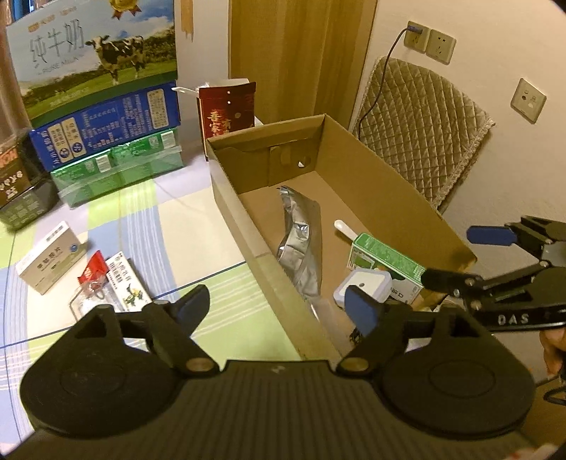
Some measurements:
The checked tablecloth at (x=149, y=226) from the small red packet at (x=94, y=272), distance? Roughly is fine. 127 mm
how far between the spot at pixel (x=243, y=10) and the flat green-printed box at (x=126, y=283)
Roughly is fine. 633 mm
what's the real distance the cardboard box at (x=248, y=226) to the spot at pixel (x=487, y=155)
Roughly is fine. 697 mm
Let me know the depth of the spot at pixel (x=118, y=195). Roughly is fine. 450 mm
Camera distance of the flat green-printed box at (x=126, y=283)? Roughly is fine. 314 mm
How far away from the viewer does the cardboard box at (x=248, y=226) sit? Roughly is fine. 276 mm
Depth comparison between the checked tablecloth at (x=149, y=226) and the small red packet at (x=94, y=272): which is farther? The checked tablecloth
